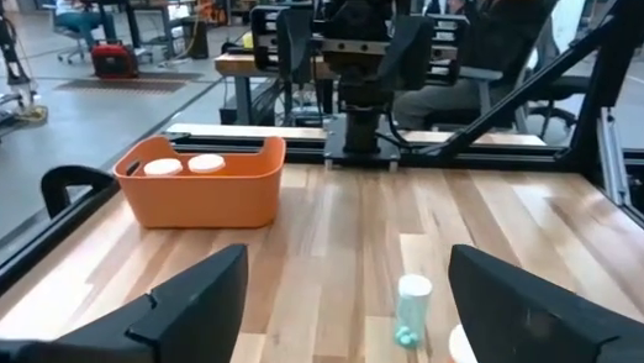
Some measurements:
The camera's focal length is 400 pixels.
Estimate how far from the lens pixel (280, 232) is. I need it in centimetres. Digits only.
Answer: 49.4
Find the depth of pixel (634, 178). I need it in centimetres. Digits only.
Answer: 63.9
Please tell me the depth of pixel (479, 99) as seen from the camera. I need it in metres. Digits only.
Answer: 1.664
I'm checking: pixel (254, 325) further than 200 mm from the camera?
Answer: Yes
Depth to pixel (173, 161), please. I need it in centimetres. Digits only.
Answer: 52.5
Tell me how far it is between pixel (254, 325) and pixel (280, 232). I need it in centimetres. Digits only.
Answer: 15.1
